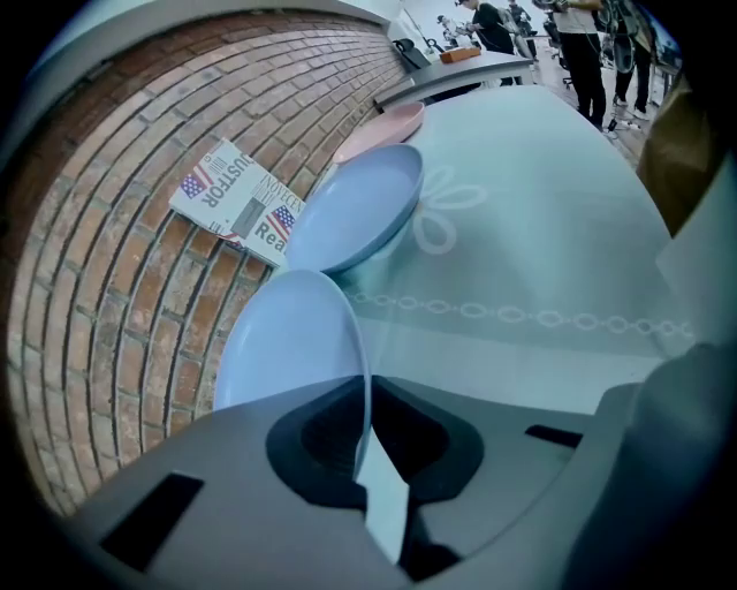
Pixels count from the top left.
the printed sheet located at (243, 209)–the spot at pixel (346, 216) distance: 24 cm
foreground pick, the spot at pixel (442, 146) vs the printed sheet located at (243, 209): the spot at pixel (442, 146)
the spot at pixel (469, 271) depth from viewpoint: 14 cm
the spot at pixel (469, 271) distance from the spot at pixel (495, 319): 5 cm
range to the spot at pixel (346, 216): 30 cm
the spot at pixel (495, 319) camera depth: 12 cm
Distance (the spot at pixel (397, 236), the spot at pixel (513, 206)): 13 cm
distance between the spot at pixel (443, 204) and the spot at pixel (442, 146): 15 cm
